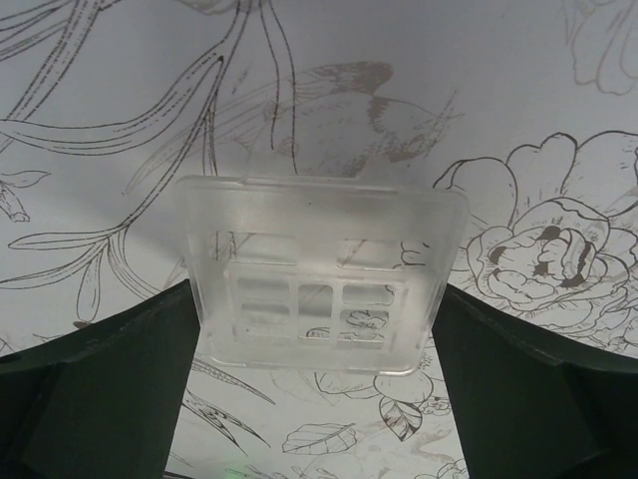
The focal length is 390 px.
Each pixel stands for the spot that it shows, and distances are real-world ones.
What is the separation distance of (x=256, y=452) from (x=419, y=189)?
0.715 feet

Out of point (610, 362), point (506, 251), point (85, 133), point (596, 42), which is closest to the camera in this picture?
point (610, 362)

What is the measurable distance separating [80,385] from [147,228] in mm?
81

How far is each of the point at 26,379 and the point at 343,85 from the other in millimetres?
98

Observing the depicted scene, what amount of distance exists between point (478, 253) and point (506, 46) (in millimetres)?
72

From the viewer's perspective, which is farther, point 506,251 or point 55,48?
point 506,251

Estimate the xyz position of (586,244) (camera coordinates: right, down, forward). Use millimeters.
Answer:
(98, 1, 141)

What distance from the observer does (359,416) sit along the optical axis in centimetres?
22.3

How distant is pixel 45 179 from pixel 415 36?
0.128 m

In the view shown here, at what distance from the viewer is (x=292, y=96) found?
0.371ft

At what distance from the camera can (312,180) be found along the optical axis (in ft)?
0.419

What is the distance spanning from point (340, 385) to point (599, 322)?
123 mm

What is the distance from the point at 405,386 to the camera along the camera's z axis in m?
0.203

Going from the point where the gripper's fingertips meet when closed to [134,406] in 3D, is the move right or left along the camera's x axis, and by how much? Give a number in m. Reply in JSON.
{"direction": "left", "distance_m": 0.039}

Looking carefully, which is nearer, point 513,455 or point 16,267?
point 513,455

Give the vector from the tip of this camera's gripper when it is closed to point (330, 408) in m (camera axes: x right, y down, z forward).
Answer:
(0.012, 0.076, 0.070)

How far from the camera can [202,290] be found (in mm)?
143

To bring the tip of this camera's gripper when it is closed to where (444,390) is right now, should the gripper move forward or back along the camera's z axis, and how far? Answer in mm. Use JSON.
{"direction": "forward", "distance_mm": 54}

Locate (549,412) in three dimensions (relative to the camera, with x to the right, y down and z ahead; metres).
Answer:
(0.042, 0.031, 0.071)

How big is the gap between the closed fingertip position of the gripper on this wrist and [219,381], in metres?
0.094

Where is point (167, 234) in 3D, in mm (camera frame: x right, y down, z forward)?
(-57, -3, 146)

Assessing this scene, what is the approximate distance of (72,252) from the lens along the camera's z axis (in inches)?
6.09

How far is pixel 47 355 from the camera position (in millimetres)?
76

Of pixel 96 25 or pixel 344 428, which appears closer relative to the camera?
pixel 96 25

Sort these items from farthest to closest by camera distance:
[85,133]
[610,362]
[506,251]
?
[506,251]
[85,133]
[610,362]

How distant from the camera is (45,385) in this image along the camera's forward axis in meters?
0.064

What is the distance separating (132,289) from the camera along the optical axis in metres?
0.166
